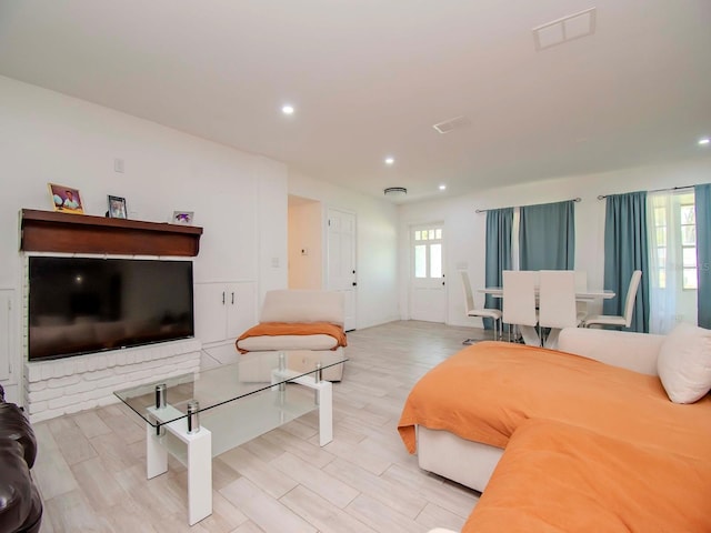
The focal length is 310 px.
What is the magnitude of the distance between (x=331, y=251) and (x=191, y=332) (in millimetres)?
2690

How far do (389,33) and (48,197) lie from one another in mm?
3045

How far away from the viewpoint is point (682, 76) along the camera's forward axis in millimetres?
2447

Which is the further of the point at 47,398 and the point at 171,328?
the point at 171,328

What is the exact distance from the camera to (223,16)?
6.17 feet

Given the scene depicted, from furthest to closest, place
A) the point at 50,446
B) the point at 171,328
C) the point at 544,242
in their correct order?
the point at 544,242
the point at 171,328
the point at 50,446

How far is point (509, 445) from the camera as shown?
3.81ft

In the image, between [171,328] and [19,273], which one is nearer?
[19,273]

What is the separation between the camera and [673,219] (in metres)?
4.43

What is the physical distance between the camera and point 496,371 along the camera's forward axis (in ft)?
5.52

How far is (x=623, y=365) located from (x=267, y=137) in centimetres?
375

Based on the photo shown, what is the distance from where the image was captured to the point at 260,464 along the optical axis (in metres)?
1.81

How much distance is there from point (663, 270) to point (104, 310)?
272 inches

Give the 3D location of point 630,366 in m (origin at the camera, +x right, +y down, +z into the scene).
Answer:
(1.65, 0.60, 1.87)

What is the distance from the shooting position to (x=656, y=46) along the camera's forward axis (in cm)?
212

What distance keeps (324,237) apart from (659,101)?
13.9 ft

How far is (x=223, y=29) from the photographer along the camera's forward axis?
6.51 feet

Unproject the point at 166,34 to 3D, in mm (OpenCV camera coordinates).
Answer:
(-1233, -1508, 2029)

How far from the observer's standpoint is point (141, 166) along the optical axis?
317 cm

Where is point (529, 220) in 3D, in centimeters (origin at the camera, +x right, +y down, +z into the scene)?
(307, -81, 551)

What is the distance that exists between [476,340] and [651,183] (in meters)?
3.45

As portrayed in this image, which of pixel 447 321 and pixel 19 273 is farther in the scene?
pixel 447 321

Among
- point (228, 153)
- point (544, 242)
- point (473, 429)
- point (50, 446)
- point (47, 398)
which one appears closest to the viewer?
point (473, 429)
